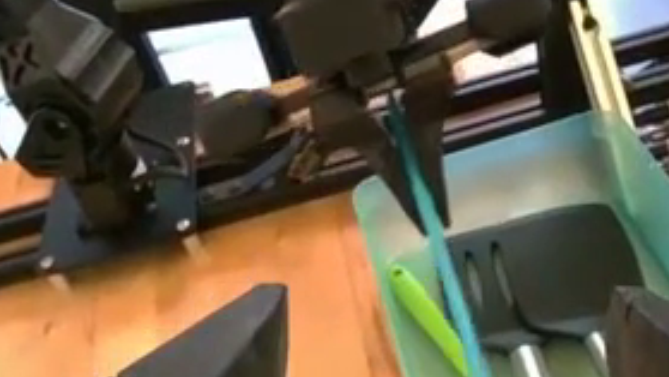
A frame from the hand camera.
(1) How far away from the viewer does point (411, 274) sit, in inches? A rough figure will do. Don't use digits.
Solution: twenty-one inches
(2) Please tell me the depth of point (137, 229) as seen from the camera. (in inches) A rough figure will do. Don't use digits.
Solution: twenty-four inches
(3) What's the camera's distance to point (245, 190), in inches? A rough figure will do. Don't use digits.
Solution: twenty-four inches
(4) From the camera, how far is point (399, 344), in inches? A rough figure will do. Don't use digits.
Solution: nineteen inches
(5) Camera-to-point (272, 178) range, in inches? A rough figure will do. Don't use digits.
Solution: twenty-four inches
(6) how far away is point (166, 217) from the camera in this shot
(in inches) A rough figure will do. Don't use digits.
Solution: twenty-four inches
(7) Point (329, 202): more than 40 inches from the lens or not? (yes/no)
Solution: no
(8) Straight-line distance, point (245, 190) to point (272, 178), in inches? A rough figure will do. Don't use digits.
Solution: one inch
